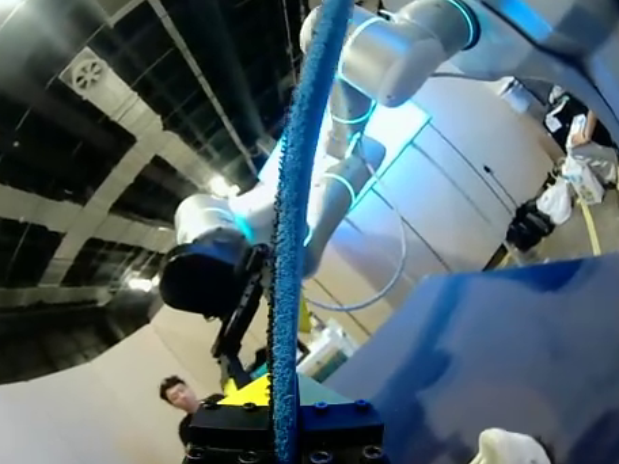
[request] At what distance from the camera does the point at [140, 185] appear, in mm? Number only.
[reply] 4213
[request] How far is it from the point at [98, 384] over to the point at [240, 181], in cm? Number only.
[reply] 493.5
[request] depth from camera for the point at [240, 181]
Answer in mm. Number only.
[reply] 5985
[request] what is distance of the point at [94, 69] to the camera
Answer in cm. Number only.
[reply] 230.1
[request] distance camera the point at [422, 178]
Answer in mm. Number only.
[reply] 2154
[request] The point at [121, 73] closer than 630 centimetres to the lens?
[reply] Yes
